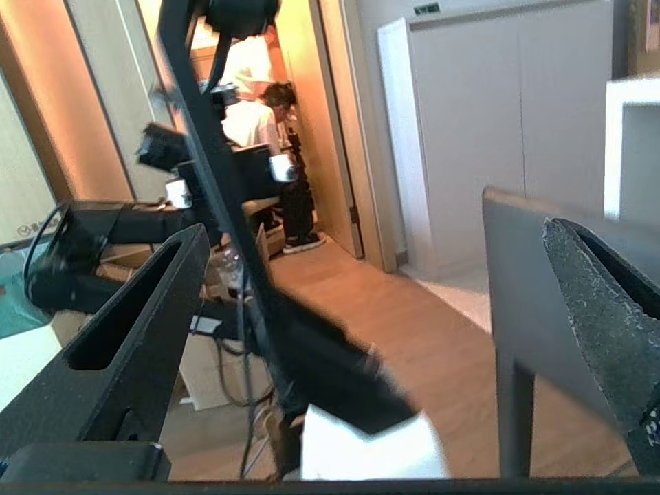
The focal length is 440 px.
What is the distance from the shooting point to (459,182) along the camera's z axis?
201.8 cm

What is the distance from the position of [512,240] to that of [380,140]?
1.602 meters

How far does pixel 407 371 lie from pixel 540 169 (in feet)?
4.084

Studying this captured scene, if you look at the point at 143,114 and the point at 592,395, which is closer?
the point at 592,395

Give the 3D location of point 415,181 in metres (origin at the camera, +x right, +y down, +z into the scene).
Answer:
(0.392, -0.296, 2.012)

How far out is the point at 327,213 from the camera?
2.806 meters

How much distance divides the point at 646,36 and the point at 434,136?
1.243 metres

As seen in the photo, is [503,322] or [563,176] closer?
[503,322]

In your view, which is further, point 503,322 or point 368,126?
point 368,126

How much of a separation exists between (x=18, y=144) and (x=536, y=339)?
5.909 feet

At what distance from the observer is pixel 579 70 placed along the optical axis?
203.6cm

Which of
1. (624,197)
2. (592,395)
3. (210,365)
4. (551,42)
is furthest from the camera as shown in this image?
(551,42)

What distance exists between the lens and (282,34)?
2.586 metres

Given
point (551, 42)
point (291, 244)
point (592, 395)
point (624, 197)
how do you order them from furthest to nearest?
point (291, 244)
point (551, 42)
point (624, 197)
point (592, 395)

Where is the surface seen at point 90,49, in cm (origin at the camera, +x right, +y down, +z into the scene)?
(-87.0, -72.2, 165.0)

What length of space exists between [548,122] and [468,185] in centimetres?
49.8

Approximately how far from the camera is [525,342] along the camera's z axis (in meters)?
0.598

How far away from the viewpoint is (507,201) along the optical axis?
1.776 ft

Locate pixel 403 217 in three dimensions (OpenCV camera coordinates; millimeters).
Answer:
(370, -147, 2217)

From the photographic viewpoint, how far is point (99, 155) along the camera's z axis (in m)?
1.854

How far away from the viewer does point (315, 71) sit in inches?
89.24

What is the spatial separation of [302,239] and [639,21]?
2146 millimetres

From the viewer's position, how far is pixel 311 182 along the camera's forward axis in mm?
2941
